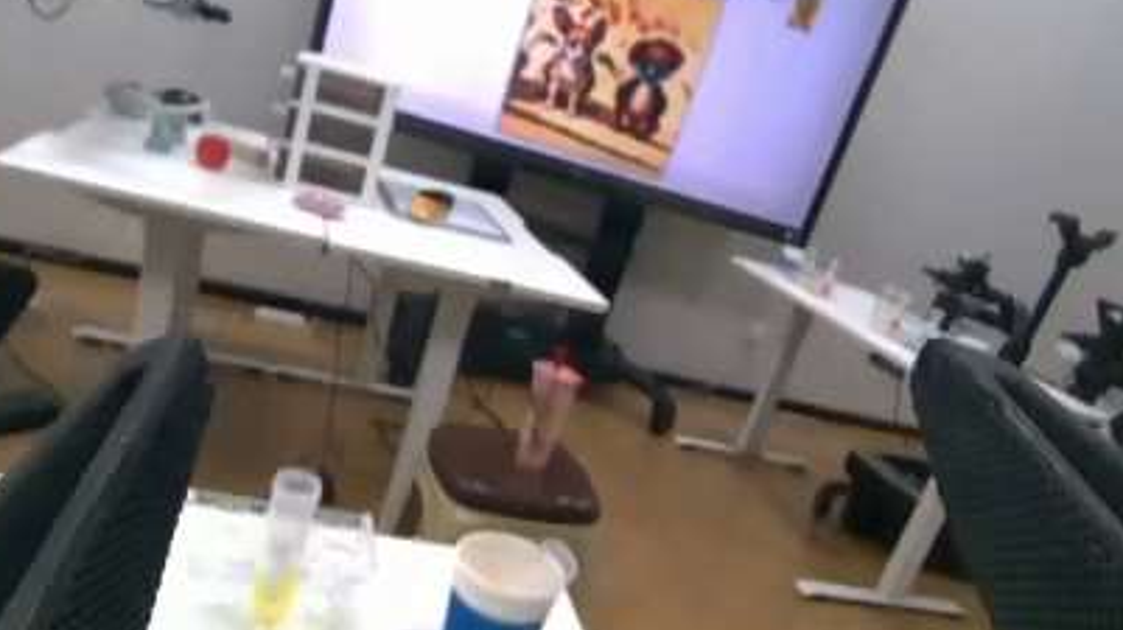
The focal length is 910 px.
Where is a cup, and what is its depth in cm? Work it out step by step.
Position in the image: (511, 578)
Opposite edges: (448, 602), (544, 619)
Span in pixels = √((544 - 448)² + (619 - 602)²) = 97 px
True span ≈ 6.5 cm
Distance from the camera = focal length · true span / span in pixels = 910 · 6.5 / 97 = 61.0 cm
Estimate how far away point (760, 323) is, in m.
3.958
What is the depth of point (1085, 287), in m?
3.996
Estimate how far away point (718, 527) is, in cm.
275.7
